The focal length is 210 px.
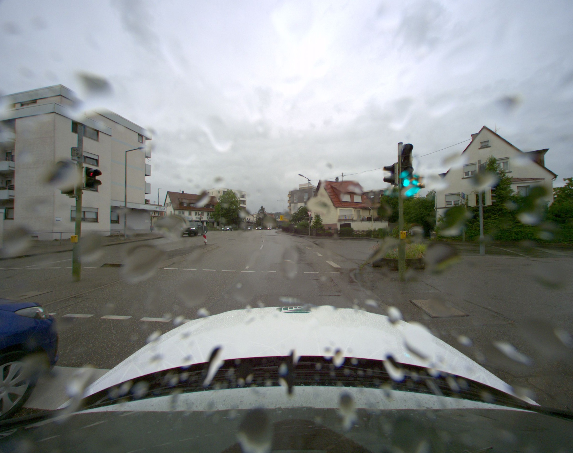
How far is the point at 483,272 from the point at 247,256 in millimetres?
8627

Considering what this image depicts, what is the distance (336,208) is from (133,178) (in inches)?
1150

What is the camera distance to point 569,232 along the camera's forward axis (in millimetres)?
15558

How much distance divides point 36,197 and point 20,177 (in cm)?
296

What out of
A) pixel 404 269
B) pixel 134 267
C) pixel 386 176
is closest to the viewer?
pixel 386 176

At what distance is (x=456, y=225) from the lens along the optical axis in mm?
20091

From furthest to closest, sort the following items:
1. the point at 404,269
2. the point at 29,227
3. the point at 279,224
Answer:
1. the point at 279,224
2. the point at 29,227
3. the point at 404,269

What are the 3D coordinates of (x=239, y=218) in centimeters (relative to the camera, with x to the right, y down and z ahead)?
(-1838, -231, 7682)

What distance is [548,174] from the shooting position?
1825 cm

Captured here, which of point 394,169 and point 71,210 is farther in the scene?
point 71,210

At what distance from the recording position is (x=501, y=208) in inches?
713

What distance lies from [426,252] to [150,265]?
980 centimetres

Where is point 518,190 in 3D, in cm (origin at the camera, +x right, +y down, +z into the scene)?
(2051, -311, 1928)

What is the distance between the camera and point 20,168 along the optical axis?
68.8 feet

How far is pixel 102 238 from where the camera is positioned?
22.0 m

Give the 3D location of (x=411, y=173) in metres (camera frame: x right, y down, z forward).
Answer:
(2.97, -1.26, 5.27)

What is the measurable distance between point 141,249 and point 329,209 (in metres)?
26.3

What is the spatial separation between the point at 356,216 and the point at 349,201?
2.65 meters

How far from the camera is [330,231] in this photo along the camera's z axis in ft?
104

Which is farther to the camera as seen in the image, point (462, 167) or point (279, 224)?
point (279, 224)

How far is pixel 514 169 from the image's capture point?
19587 mm

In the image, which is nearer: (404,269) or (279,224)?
(404,269)

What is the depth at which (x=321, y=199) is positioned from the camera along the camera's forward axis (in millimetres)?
36200
